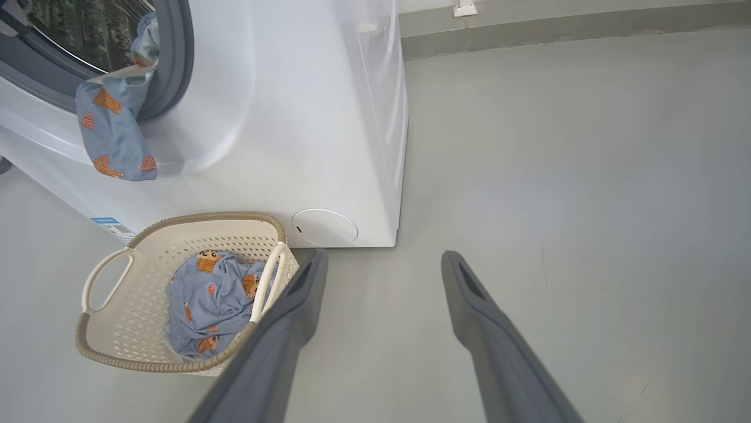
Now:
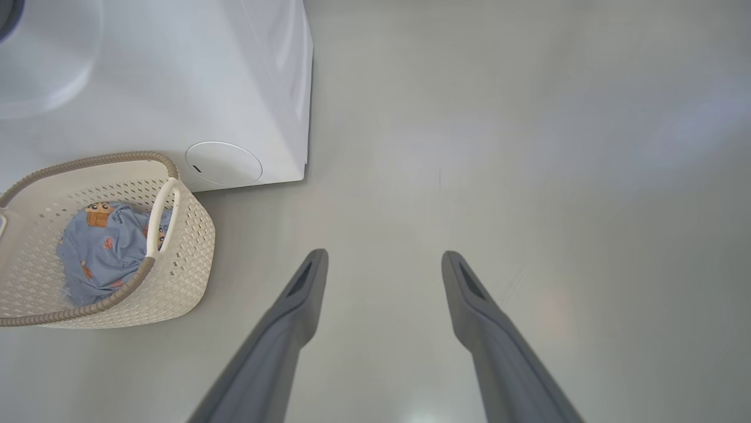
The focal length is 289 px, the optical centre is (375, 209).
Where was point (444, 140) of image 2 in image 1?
[549, 218]
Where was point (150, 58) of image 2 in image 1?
[284, 138]
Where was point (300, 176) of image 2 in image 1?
[392, 243]
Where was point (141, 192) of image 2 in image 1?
[246, 245]
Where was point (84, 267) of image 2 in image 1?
[187, 308]
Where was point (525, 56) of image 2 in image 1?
[641, 129]
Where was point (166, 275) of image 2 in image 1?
hidden
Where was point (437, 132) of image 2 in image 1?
[541, 208]
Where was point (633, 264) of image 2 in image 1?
out of view
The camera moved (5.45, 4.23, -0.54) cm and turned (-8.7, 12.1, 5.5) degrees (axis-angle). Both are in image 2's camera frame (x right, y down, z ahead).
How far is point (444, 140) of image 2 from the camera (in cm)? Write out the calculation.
In image 1: (549, 218)
Lens distortion: small
With the camera's turn undone = (549, 218) rotated by (8.7, -12.1, -5.5) degrees = (474, 162)
Parallax in x = 474 - 444 = 30 px
Pixels from centre = 474 - 375 = 99 px
Depth = (focal length × move right - pixels from centre × move ahead) / parallax = (289 × 5.45 - 99 × (-0.54)) / 30 = (1575.05 - (-53.46)) / 30 = 1628.51 / 30 = 54.3 cm
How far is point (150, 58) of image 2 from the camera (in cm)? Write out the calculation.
In image 1: (284, 138)
Lens distortion: too large to triangulate
Estimated depth ≈ 28.8 cm
